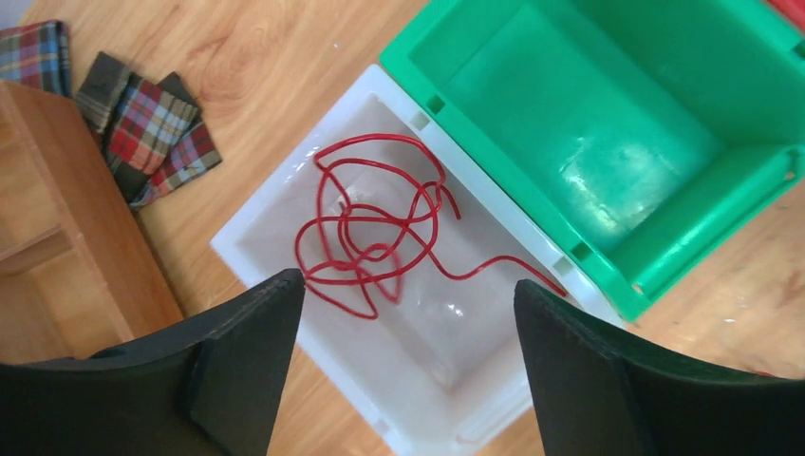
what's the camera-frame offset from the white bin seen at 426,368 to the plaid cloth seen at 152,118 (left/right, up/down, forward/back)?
7.4 inches to the left, 6.5 inches up and 0.6 inches forward
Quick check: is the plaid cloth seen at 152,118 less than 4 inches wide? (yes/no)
yes
